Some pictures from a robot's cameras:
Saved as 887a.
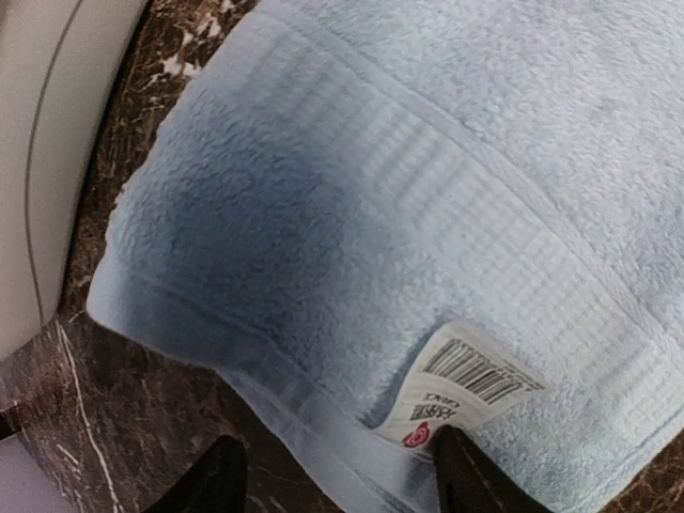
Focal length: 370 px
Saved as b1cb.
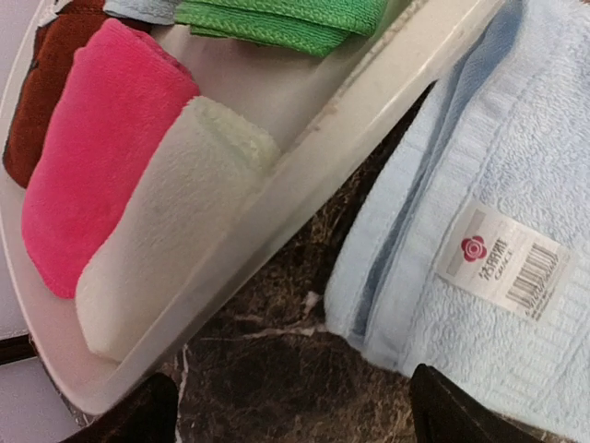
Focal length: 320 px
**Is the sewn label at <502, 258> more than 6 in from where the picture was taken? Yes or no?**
No.

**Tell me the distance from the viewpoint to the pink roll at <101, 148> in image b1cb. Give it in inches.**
4.9 in.

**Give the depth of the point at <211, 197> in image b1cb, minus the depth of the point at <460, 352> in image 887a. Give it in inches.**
0.8 in.

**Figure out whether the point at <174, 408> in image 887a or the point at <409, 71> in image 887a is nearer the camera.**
The point at <409, 71> in image 887a.

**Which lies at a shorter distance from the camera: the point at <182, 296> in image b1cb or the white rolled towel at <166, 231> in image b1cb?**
The point at <182, 296> in image b1cb.

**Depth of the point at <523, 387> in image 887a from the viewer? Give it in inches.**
2.7 in.

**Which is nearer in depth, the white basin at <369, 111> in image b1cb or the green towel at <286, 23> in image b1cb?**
The white basin.

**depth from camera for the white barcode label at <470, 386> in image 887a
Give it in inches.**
2.9 in.

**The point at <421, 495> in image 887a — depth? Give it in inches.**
3.4 in.

